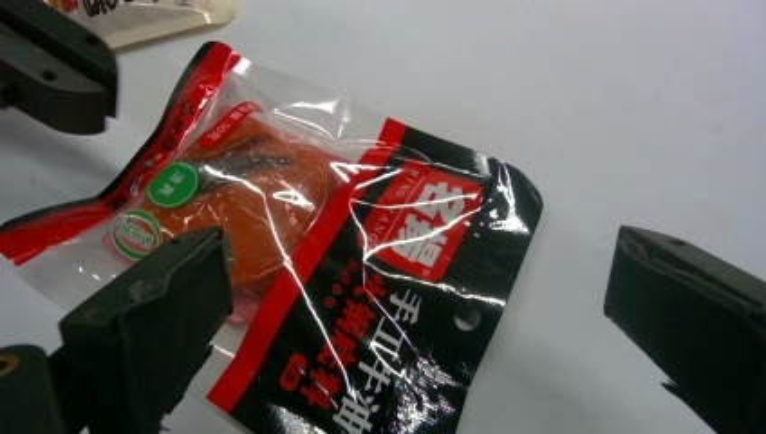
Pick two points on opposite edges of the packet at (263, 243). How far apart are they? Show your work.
Physical size ≈ 13.0 cm
Opposite edges: (200, 394), (327, 93)
Size in pixels = √((327 - 200)² + (394 - 93)²) = 327 px
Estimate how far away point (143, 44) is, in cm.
19.8
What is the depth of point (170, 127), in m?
0.153
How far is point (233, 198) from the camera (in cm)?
13.1
